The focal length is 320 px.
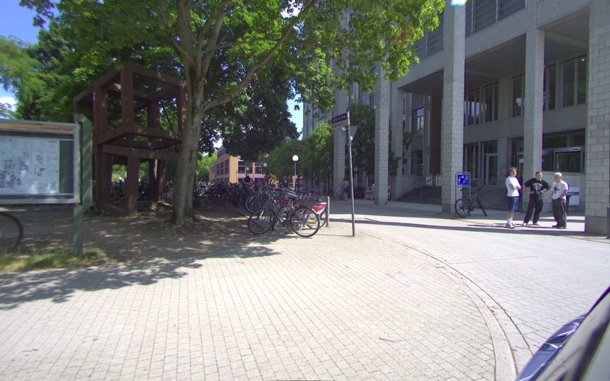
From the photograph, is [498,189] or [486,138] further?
[486,138]

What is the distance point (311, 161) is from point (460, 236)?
81.1 ft

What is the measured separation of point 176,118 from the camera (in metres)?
22.3

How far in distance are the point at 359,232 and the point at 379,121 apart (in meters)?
12.2

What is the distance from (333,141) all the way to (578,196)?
1478cm

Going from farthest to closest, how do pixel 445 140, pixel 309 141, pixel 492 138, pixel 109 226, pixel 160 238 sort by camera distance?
pixel 309 141 → pixel 492 138 → pixel 445 140 → pixel 109 226 → pixel 160 238

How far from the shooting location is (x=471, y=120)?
26.2 meters

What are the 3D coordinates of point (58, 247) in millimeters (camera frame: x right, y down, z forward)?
(-4198, 1020, 5472)

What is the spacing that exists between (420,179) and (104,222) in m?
23.7

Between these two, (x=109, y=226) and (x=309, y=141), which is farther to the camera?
(x=309, y=141)

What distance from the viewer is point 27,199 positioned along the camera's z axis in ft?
15.9

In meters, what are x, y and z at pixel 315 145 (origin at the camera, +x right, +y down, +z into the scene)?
(1.53, -4.01, 31.84)

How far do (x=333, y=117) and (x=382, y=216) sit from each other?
5.54 metres

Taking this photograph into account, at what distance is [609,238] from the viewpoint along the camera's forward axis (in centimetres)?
818

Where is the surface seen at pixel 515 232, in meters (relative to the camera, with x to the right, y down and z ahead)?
(6.23, 1.27, 9.17)

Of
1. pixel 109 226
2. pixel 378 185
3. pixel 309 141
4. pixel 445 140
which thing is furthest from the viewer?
pixel 309 141

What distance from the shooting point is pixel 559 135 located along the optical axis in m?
23.5

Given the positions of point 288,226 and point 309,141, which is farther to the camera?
point 309,141

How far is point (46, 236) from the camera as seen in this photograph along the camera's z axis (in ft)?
21.6

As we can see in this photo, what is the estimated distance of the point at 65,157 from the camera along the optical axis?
507cm

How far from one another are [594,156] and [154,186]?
48.4 feet

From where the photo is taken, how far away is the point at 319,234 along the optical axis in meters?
7.68

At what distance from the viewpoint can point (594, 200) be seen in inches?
357
